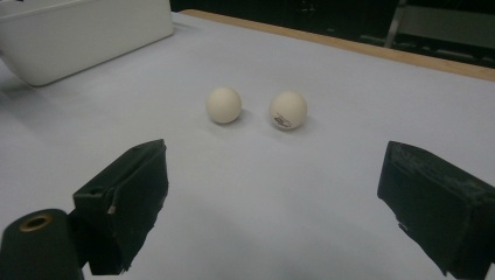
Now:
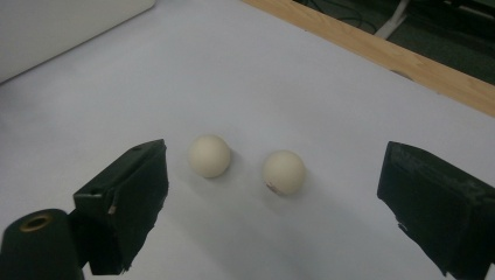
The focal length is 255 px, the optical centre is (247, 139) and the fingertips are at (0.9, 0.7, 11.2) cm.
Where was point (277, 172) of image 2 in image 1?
[283, 103]
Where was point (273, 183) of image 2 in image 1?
[281, 113]
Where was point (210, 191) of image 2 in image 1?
[225, 135]
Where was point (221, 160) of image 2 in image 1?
[234, 102]
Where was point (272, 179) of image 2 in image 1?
[279, 109]
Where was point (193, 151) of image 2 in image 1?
[211, 97]
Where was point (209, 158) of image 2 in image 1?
[225, 102]
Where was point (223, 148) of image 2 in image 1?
[236, 97]
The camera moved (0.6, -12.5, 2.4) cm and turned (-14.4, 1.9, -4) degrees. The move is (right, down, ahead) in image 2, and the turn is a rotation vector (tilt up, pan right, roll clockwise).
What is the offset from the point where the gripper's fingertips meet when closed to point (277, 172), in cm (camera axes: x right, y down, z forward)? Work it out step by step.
Match in image 1: (283, 103)
Lens distortion: small
Without the rotation = (283, 103) rotated by (14.4, -1.9, 4) degrees = (281, 37)
Parallax in y = 37 - 172 = -135 px
Pixels from centre = 37 - 139 = -102 px
Depth = (focal length * move down - pixels from centre * move ahead) / parallax = (255 * (-12.5) - (-102) * 2.4) / (-135) = (-3187.5 - (-244.8)) / (-135) = -2942.7 / (-135) = 21.8 cm
Right of the camera = (x - centre x) * depth / focal length = (277 - 247) * 21.8 / 255 = 2.6 cm
Down from the camera = (y - centre y) * depth / focal length = (172 - 139) * 21.8 / 255 = 2.8 cm
Offset = (right, down, depth) - fingertips = (2.6, 2.8, 21.8) - (0.9, 0.7, 11.2) = (1.7, 2.1, 10.6) cm
If I closed now, would that point be between the fingertips? no
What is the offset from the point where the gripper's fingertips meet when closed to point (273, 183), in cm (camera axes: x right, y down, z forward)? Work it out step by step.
Match in image 1: (281, 113)
Lens distortion: small
Without the rotation = (281, 113) rotated by (14.4, -1.9, 4) degrees = (278, 48)
Parallax in y = 48 - 183 = -135 px
Pixels from centre = 48 - 139 = -91 px
Depth = (focal length * move down - pixels from centre * move ahead) / parallax = (255 * (-12.5) - (-91) * 2.4) / (-135) = (-3187.5 - (-218.4)) / (-135) = -2969.1 / (-135) = 22.0 cm
Right of the camera = (x - centre x) * depth / focal length = (273 - 247) * 22.0 / 255 = 2.2 cm
Down from the camera = (y - centre y) * depth / focal length = (183 - 139) * 22.0 / 255 = 3.8 cm
Offset = (right, down, depth) - fingertips = (2.2, 3.8, 22.0) - (0.9, 0.7, 11.2) = (1.3, 3.1, 10.8) cm
If I closed now, would that point be between the fingertips? no
